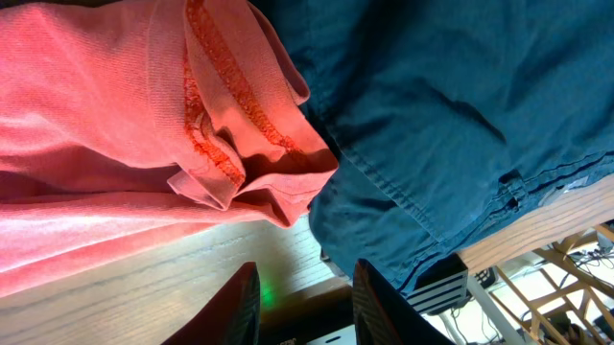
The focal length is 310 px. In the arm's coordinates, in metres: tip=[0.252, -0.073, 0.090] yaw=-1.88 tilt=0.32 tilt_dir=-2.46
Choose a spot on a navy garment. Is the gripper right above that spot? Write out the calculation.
Navy garment: pixel (460, 114)
Going straight down, the gripper lands at: (271, 181)
Error right in the picture ≈ 0.094 m
Error up in the picture ≈ 0.022 m
Picture right, in the arm's axes = (cos(yaw), sin(yaw)) = (cos(-1.88), sin(-1.88)) = (-0.304, -0.953)
Picture up, in the arm's axes = (-sin(yaw), cos(yaw)) = (0.953, -0.304)
Move = error right × picture right + error up × picture up = 0.094 × (-0.304, -0.953) + 0.022 × (0.953, -0.304) = (-0.008, -0.096) m
Goal = tip + move = (0.252, -0.073) + (-0.008, -0.096) = (0.244, -0.169) m
Length of the move = √((-0.008)² + (-0.096)²) = 0.096 m
Lined up (within 0.02 m)? 0.096 ≥ 0.02, so no
